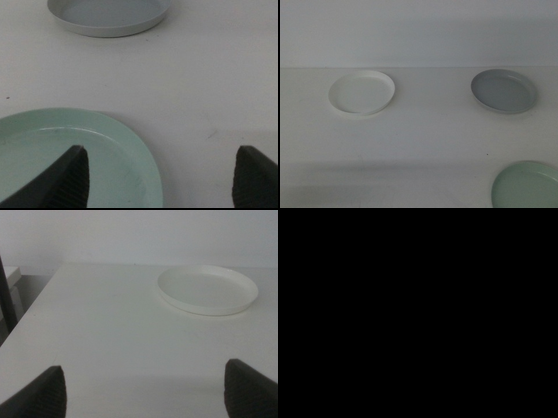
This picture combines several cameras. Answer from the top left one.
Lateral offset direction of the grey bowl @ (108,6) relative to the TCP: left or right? Left
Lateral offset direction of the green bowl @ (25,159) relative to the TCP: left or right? Left
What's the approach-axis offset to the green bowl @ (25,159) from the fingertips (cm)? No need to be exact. 13 cm
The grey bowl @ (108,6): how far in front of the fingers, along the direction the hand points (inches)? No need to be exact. 17 in
